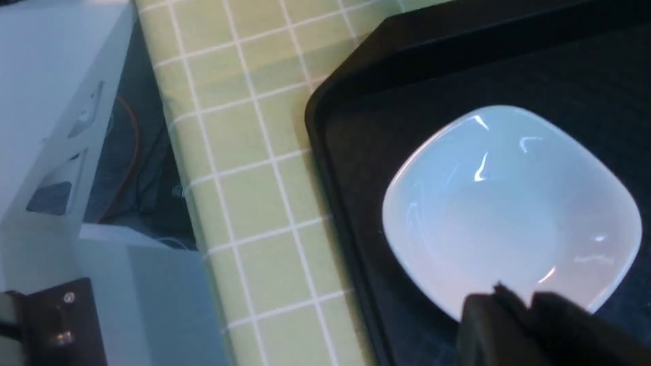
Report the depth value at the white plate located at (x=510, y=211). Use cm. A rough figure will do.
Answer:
37 centimeters
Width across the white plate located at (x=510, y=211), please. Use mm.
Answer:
132 millimeters
